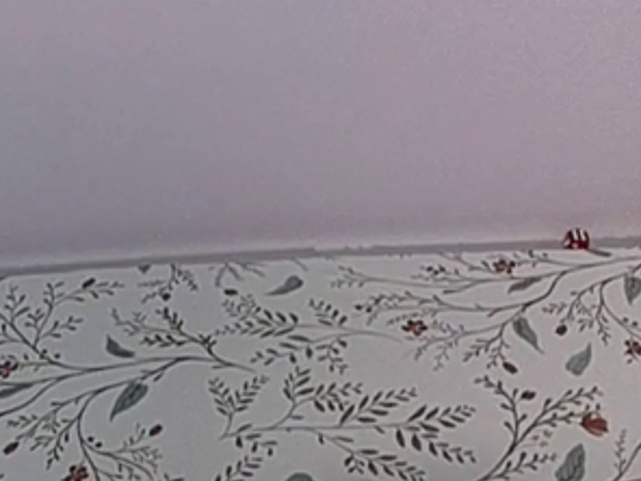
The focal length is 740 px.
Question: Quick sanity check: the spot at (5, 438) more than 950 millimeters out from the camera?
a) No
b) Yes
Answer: a)

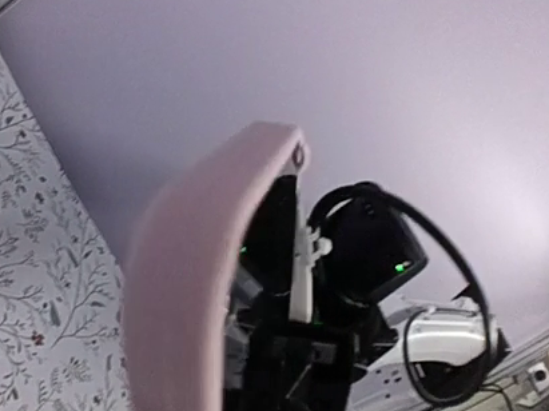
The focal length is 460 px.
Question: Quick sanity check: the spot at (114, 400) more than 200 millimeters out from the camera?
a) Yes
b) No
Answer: a)

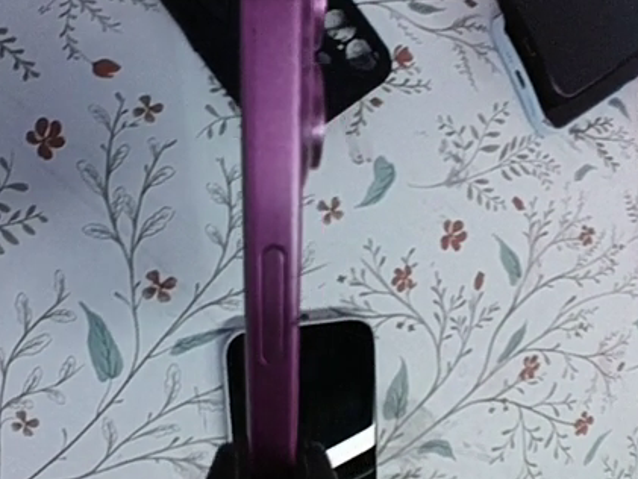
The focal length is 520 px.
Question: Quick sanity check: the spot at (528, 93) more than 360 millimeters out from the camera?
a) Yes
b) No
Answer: b)

